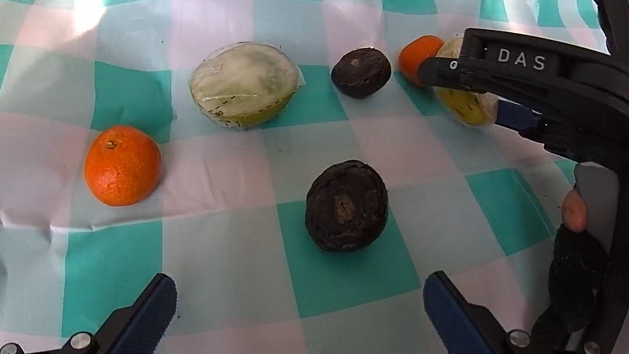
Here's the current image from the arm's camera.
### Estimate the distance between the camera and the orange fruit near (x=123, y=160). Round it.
5 inches

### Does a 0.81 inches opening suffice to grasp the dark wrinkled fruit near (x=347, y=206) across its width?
no

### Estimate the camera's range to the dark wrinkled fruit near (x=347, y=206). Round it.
5 inches

